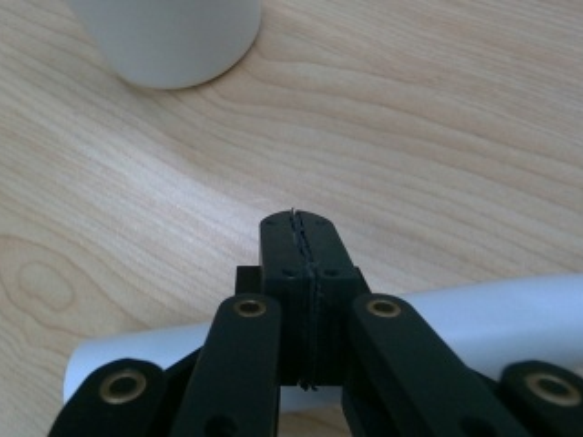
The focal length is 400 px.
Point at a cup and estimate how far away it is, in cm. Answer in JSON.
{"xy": [170, 40], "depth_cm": 13.6}
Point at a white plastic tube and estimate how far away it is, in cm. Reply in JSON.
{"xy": [567, 321], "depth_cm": 8.2}
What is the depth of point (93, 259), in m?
0.137
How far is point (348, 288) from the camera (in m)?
0.077
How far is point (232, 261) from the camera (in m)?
0.130
